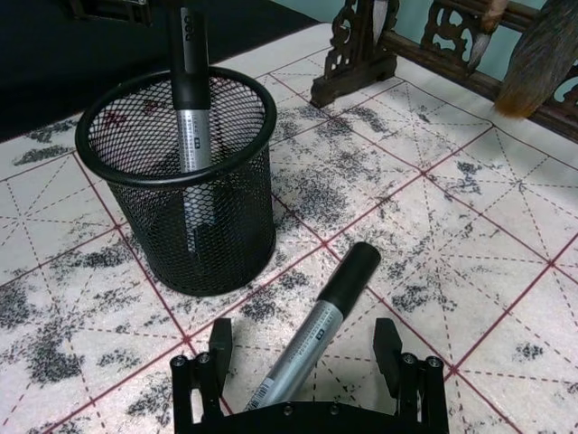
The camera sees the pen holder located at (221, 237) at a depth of 17.5 cm.
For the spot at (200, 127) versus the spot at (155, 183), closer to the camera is the spot at (155, 183).
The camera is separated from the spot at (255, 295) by 21.2 cm.
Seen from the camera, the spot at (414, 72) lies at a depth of 37.4 cm.
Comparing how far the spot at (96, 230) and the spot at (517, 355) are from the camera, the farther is the spot at (96, 230).
